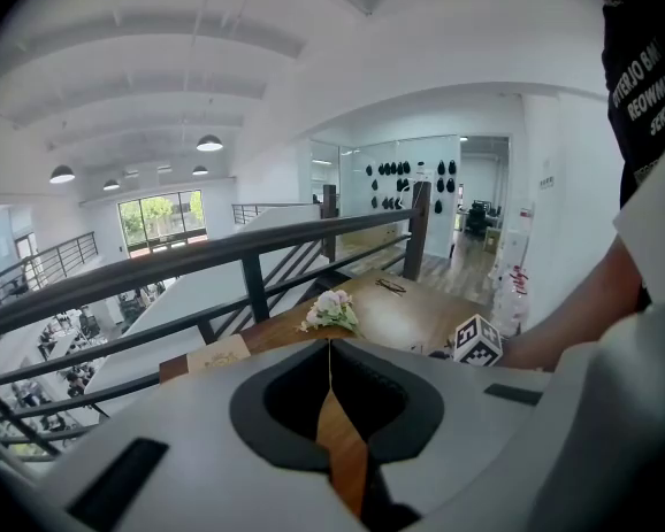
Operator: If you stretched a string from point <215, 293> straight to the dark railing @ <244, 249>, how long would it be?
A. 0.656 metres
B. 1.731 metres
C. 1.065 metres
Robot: B. 1.731 metres
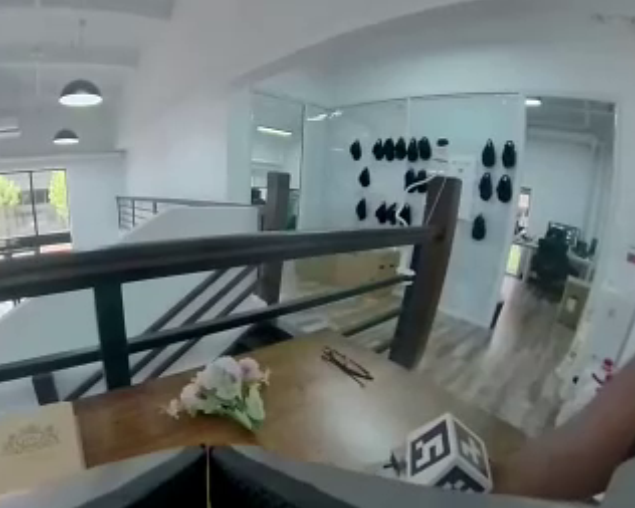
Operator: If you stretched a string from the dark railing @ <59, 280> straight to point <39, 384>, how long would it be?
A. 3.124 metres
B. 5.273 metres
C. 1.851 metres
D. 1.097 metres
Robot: C. 1.851 metres
